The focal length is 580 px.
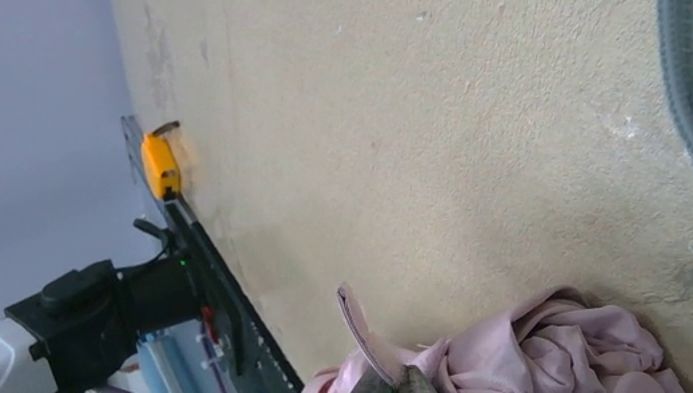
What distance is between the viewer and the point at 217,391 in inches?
27.43

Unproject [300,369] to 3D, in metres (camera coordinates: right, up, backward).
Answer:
(-0.029, -0.113, -0.378)

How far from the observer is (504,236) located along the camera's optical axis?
6.25 inches

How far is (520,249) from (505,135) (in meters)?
0.032

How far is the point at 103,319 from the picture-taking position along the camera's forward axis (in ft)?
1.587

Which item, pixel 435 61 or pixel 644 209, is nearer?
pixel 644 209

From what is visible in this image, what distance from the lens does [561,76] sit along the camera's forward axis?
0.128 meters

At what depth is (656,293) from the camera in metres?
0.117

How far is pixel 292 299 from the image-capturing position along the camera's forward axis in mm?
351

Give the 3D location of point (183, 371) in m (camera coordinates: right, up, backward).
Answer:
(-0.229, -0.248, -0.837)

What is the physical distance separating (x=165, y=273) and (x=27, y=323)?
0.111 meters

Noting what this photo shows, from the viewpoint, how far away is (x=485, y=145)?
6.19 inches

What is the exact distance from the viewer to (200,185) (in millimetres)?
502

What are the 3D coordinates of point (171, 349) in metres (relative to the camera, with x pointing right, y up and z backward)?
(-0.255, -0.226, -0.871)

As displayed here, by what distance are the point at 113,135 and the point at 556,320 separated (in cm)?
72.5

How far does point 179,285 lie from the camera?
530mm

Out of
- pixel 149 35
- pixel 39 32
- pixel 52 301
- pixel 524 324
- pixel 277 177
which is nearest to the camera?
pixel 524 324

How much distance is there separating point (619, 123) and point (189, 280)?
0.466 m

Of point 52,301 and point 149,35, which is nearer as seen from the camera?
point 52,301

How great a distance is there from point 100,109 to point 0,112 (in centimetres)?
10.1

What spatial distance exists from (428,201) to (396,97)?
1.41 inches

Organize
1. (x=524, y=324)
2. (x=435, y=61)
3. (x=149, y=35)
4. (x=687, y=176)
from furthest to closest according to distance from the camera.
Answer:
(x=149, y=35), (x=435, y=61), (x=524, y=324), (x=687, y=176)

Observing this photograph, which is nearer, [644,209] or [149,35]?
[644,209]
